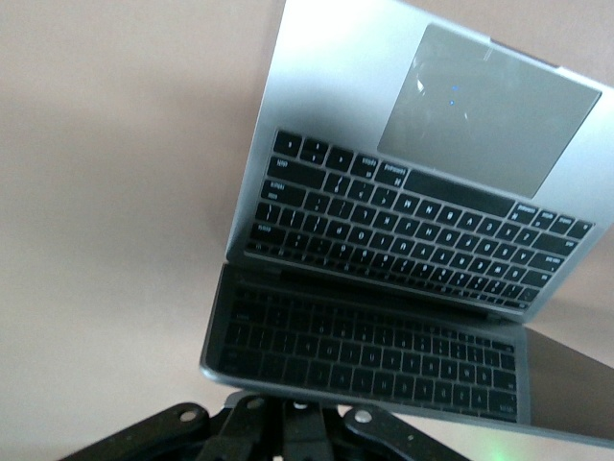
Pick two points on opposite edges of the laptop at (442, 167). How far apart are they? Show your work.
True size ~ 24.6 cm
Edges: (405, 412), (464, 28)
Size in pixels = sqrt((464 - 405)**2 + (412 - 28)**2) = 389 px
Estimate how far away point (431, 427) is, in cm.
45.3
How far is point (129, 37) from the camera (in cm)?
22.0
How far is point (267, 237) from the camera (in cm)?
29.2
